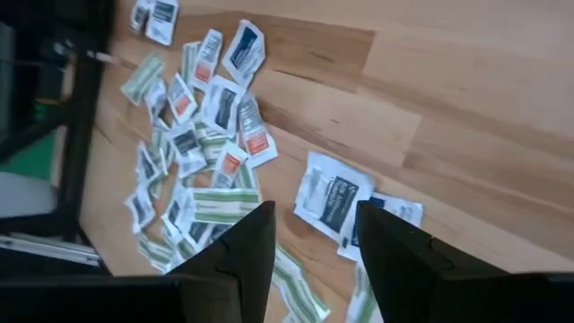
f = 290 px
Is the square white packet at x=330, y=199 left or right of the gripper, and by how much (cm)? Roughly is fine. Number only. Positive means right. 2
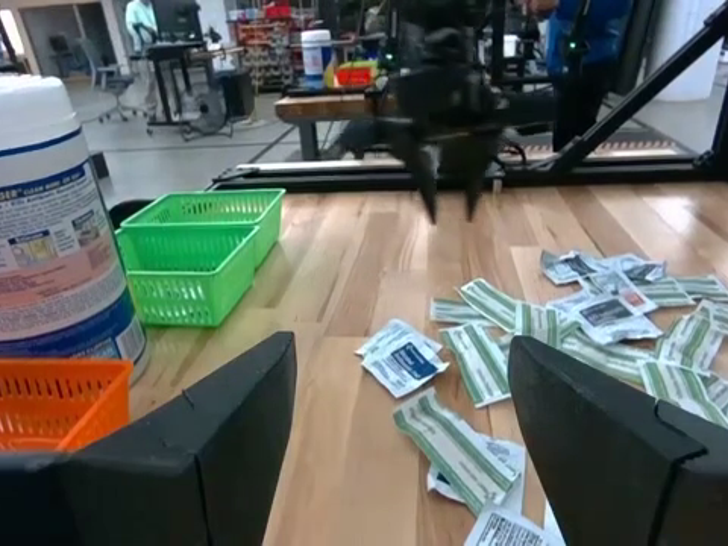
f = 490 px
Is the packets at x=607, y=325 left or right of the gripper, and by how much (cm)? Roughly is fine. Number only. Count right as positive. 18
